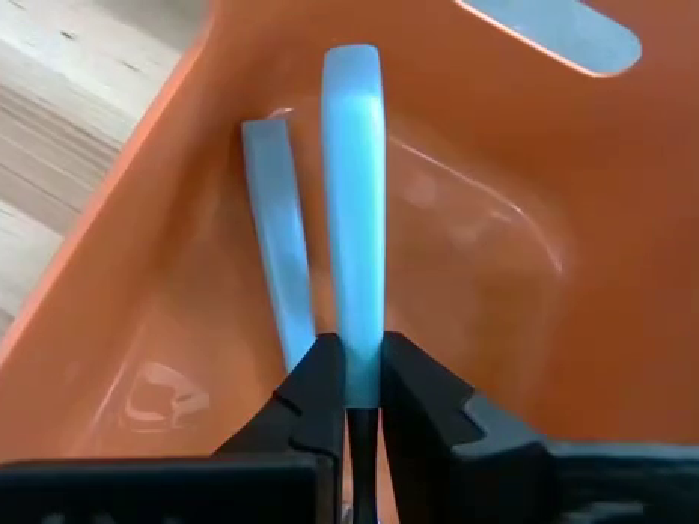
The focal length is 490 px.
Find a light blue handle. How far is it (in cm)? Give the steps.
Position in the image: (270, 170)
Opposite edges: (259, 247), (302, 241)
Size in the image = √((302 - 259)² + (247 - 241)²) = 43 px
True size ≈ 1.3 cm
Depth = focal length × true size / size in the image = 490 × 1.3 / 43 = 14.8 cm
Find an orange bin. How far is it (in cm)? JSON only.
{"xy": [588, 188], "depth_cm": 14.2}
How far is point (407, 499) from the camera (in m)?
0.074
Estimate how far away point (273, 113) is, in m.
0.161
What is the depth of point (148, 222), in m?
0.127
